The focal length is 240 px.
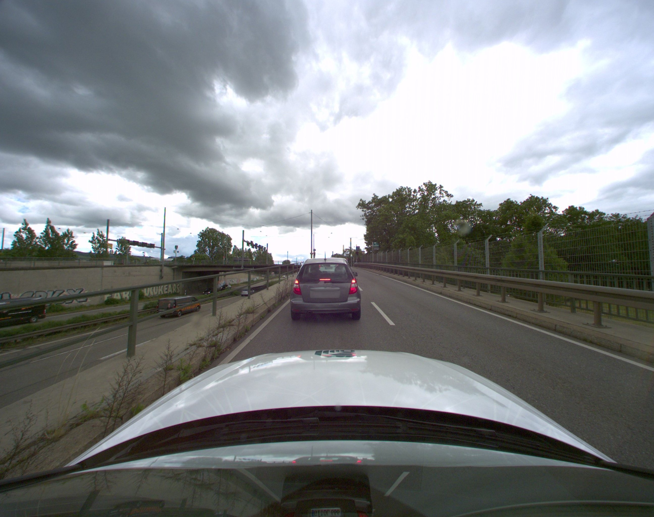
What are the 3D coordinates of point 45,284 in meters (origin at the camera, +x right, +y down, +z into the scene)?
(-34.37, 3.28, 29.43)

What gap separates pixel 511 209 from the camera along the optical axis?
61.1m

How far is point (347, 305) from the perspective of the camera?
5.72 meters

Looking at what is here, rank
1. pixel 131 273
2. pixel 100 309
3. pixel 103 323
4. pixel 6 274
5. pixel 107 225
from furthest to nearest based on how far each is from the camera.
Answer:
1. pixel 107 225
2. pixel 131 273
3. pixel 100 309
4. pixel 6 274
5. pixel 103 323

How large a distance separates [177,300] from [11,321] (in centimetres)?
1319

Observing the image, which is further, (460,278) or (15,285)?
(15,285)

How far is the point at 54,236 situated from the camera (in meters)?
45.6

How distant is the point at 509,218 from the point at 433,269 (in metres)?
55.8

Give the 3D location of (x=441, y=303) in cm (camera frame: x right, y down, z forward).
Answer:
(368, 153, 816)

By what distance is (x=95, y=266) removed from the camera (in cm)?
3568

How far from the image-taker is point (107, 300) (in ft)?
122

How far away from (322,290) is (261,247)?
68.3 meters

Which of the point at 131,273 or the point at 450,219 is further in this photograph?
the point at 131,273

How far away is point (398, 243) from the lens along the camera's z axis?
31.7 metres

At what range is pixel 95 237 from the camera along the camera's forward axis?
48773 millimetres

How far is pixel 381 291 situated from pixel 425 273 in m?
3.83

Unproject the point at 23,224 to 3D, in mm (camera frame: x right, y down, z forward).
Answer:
(-46966, -4980, 37334)

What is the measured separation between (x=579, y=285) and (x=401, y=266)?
1328 cm

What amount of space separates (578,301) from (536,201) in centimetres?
6709

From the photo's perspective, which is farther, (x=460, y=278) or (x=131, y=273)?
(x=131, y=273)

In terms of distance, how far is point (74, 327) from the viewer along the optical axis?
1846 centimetres

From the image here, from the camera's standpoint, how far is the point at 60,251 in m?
41.9

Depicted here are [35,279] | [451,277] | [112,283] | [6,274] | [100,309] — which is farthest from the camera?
[112,283]
